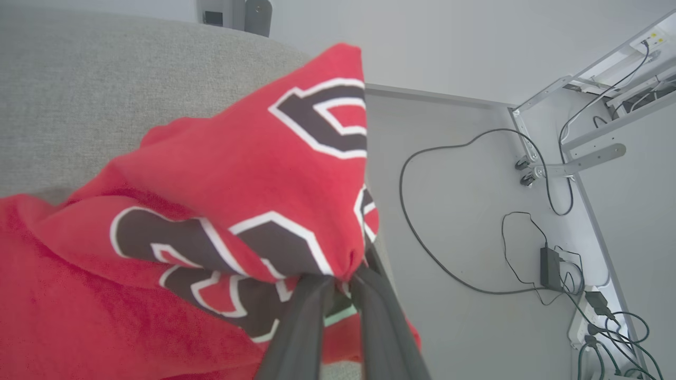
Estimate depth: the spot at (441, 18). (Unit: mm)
627
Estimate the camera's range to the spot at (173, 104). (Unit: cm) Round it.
24
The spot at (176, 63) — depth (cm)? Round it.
26
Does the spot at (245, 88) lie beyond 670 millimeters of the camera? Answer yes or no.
no
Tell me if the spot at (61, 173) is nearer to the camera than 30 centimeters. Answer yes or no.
yes
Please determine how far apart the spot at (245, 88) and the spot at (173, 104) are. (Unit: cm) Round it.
7
